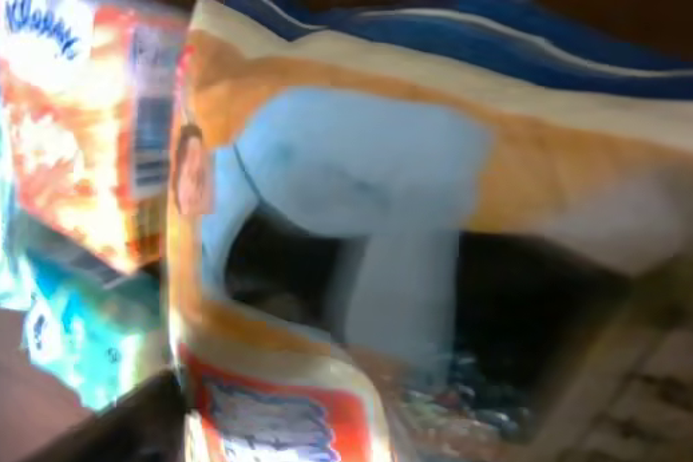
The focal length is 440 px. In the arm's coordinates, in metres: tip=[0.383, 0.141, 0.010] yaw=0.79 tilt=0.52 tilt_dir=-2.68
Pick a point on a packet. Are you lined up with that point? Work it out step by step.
Packet: at (472, 260)
Spot straight below the gripper: (368, 398)
Error right in the image ≈ 0.024 m
Error up in the image ≈ 0.039 m
Image right, in the arm's axes = (cos(yaw), sin(yaw)) = (cos(0.79), sin(0.79)) = (0.704, 0.710)
Image up, in the arm's axes = (-sin(yaw), cos(yaw)) = (-0.710, 0.704)
Move = error right · image right + error up · image up = 0.024 · (0.704, 0.710) + 0.039 · (-0.710, 0.704) = (-0.011, 0.044) m
Target = tip + move = (0.383, 0.141) + (-0.011, 0.044) = (0.372, 0.185) m
Distance to move = √((-0.011)² + 0.044²) = 0.045 m
Lined up (within 0.02 m)? 0.045 ≥ 0.02, so no
